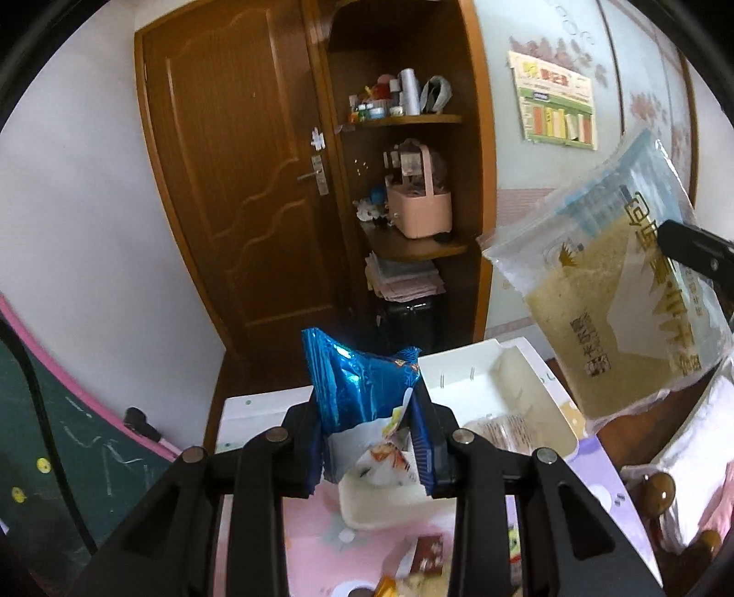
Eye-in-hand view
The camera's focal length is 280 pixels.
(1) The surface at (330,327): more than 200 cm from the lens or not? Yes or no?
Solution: No
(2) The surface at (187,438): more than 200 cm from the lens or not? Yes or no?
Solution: No
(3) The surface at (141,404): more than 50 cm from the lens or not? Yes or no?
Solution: Yes
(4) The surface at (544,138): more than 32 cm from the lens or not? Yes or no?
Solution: Yes
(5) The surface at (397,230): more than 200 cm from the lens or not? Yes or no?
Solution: No
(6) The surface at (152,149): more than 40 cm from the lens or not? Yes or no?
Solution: Yes
